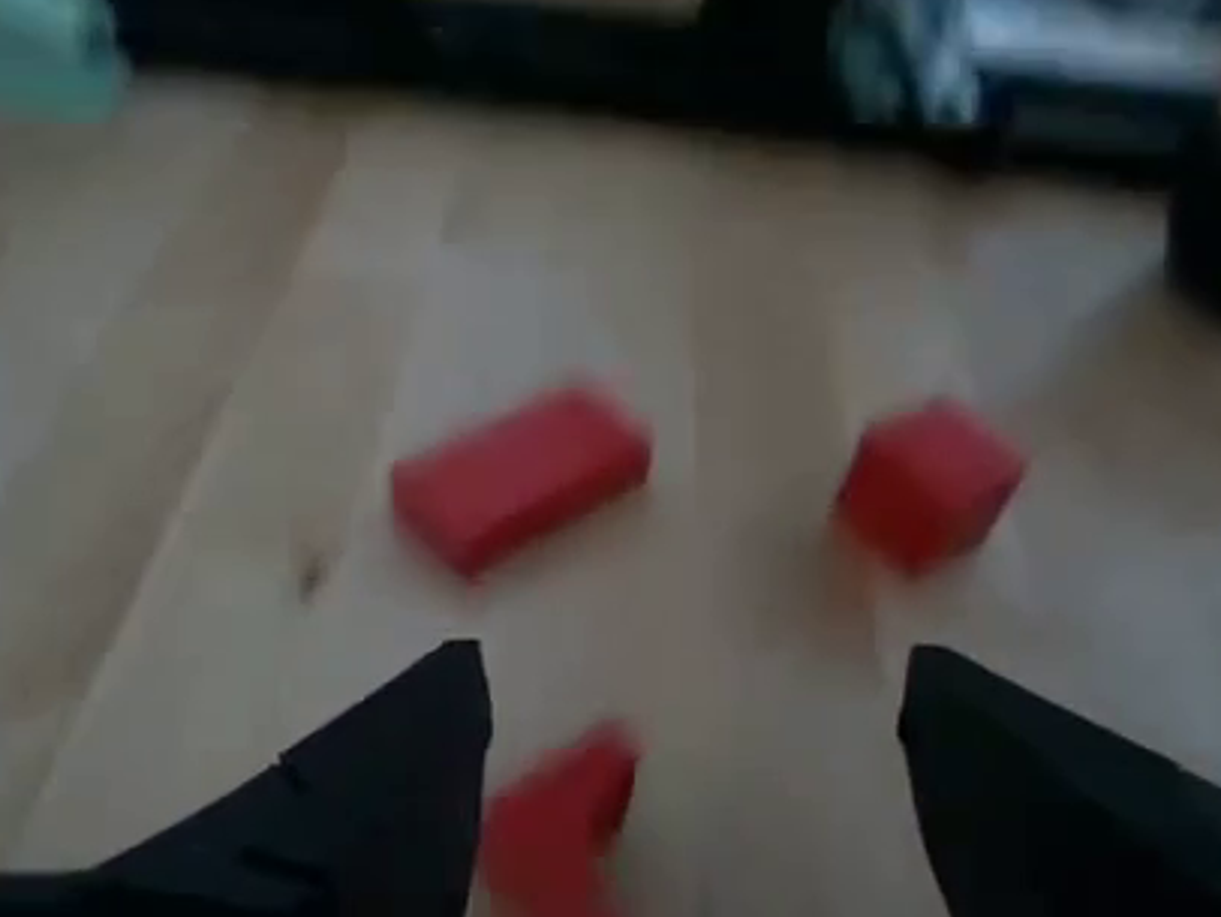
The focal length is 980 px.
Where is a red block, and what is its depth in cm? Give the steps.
Location: (503, 485)
Edge pixels: (414, 532), (621, 415)
Span in the image = sqrt((621 - 414)^2 + (532 - 415)^2) = 238 px
Physical span ≈ 6.0 cm
Depth = focal length * physical span / span in the image = 980 * 6.0 / 238 = 24.7 cm
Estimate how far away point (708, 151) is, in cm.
38.2
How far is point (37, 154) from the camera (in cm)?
33.5
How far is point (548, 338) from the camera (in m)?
0.294
